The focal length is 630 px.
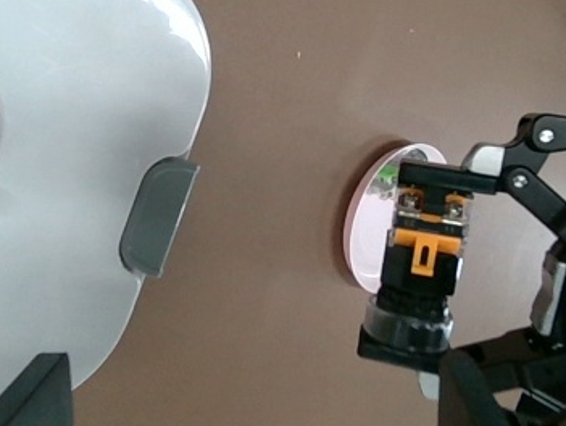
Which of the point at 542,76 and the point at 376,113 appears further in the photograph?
the point at 542,76

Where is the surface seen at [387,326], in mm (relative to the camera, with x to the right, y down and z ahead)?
(40, 43, 242)

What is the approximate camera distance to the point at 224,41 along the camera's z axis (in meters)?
0.506

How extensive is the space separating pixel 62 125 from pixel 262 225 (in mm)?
334

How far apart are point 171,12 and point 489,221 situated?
2.371 feet

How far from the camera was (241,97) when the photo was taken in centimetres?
53.5

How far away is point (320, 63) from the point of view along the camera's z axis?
1.921 feet

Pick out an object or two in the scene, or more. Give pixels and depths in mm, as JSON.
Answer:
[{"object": "latch", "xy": [157, 217], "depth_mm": 329}]

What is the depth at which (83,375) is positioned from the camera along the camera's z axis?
34.0 centimetres

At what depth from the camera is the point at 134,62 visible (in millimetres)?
296

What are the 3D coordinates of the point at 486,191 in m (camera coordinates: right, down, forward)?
(0.079, -0.009, 0.241)

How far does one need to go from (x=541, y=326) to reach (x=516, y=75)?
656 mm

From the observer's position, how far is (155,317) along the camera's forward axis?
554mm

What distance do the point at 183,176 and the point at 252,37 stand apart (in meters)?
0.234

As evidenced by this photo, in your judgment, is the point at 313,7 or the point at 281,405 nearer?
the point at 313,7

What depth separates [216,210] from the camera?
1.840 feet

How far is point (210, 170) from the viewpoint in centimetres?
54.0
